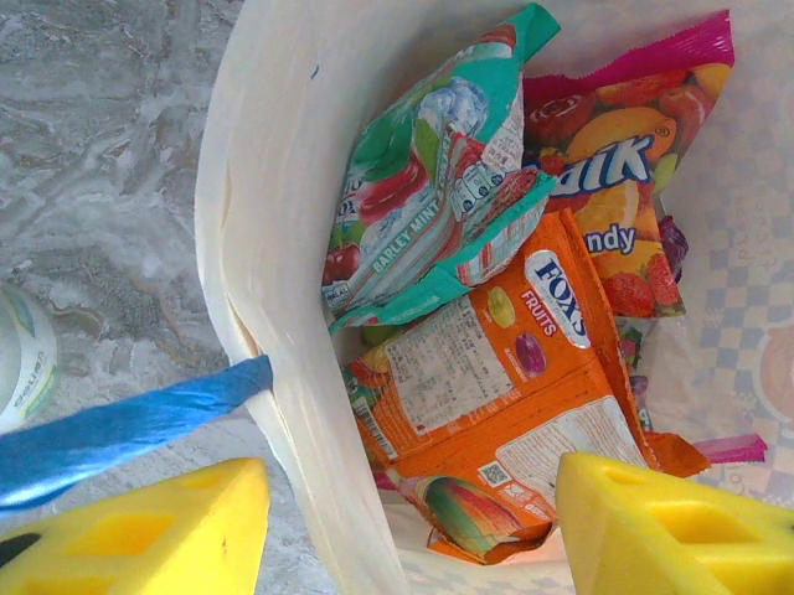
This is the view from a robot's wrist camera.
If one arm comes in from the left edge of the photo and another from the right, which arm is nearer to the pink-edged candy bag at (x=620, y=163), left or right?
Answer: right
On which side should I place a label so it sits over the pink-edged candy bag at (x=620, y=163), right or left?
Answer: right
